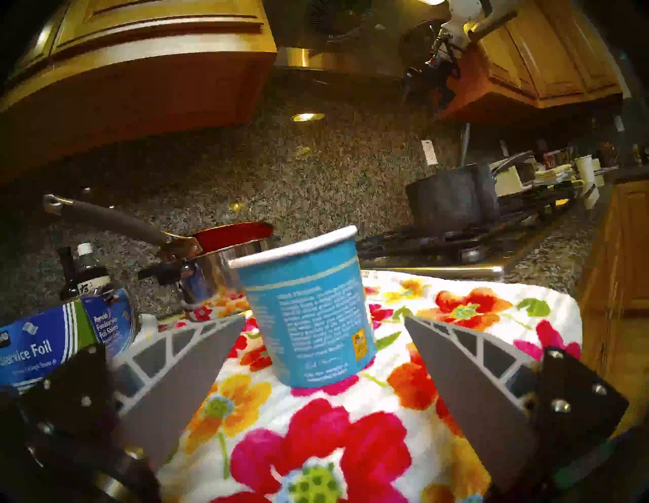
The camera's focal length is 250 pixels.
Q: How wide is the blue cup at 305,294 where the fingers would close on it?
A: Approximately 6.5 centimeters.
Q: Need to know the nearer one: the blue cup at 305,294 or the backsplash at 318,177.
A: The blue cup, it seems.
